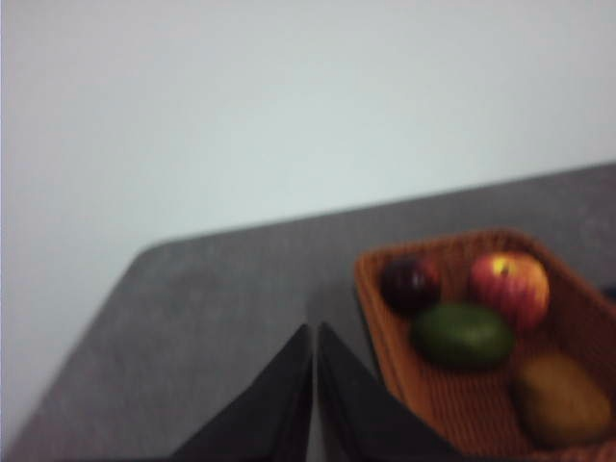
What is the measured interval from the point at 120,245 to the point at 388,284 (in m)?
0.51

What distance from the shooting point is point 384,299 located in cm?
45.3

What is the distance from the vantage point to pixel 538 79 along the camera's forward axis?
70.2 centimetres

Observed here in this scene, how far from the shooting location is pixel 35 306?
779 millimetres

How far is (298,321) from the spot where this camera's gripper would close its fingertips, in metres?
0.38

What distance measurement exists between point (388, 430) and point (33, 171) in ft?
2.53

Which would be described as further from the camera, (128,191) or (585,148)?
(585,148)

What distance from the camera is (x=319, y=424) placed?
1.193 ft

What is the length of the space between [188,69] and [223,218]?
243 millimetres

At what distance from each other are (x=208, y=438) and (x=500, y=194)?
735 mm

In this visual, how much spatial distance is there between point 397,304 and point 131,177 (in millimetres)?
487

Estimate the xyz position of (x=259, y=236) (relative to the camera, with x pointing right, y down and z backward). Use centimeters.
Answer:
(-9.3, 0.8, -72.3)

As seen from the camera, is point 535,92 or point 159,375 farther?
point 535,92

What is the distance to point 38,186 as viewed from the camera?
0.69 meters

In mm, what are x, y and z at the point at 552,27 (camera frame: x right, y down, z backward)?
(364, -313, -671)

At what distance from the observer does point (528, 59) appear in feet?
2.25

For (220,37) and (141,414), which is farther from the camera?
(220,37)

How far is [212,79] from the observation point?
0.65m

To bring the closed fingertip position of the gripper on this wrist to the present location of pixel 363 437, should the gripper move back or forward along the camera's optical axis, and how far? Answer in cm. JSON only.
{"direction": "back", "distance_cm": 5.2}

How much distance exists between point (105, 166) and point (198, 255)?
0.669ft

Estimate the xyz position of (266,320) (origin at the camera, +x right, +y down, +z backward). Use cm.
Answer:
(-5.7, 10.3, -50.7)

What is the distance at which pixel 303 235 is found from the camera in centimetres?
70.2

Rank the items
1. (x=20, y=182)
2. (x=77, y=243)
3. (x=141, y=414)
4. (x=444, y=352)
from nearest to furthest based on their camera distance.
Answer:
(x=444, y=352), (x=141, y=414), (x=20, y=182), (x=77, y=243)

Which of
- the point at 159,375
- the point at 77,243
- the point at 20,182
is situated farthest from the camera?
the point at 77,243

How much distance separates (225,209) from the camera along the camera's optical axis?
74.6 cm

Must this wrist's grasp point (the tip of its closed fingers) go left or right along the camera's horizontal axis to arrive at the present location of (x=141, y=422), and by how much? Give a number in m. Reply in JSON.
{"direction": "left", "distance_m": 0.157}

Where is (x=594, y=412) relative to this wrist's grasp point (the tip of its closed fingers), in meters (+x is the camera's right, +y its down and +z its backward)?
(0.177, 0.086, -0.155)
